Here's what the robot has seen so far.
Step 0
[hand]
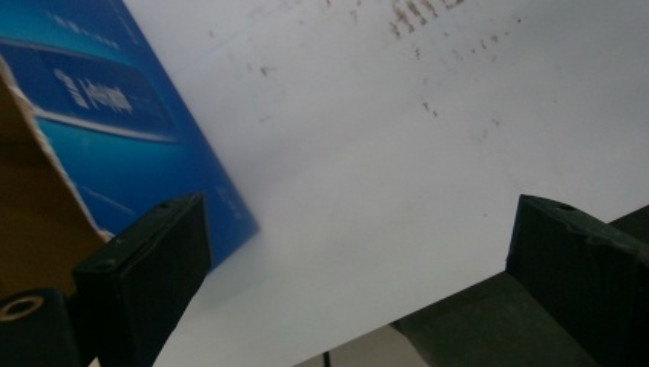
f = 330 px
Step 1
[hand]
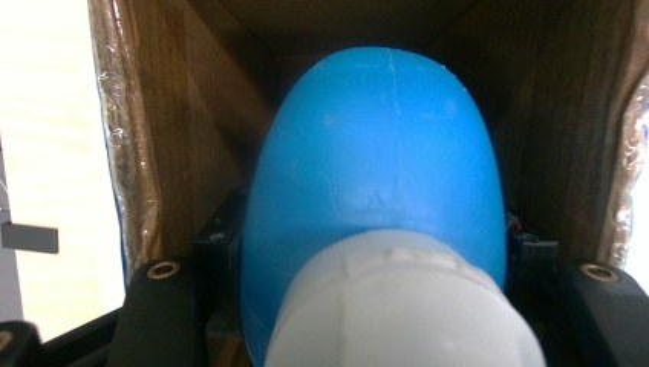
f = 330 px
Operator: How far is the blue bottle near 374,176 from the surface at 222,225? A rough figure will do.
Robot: 4 cm
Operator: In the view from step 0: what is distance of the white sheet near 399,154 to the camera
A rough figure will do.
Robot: 29 cm or so.
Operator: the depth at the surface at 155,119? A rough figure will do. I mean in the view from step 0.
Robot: Looks like 24 cm.
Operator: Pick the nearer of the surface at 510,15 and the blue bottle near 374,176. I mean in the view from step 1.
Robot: Going with the blue bottle near 374,176.
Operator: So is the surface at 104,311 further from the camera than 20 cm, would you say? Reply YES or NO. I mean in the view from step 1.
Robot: YES.
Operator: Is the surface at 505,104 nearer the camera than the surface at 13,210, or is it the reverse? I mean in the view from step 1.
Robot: It looks like the surface at 505,104 is nearer.
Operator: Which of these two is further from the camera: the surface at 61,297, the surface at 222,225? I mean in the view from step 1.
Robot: The surface at 61,297 lies farther out.
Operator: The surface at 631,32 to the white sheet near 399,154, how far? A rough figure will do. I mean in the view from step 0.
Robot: 20 cm or so.
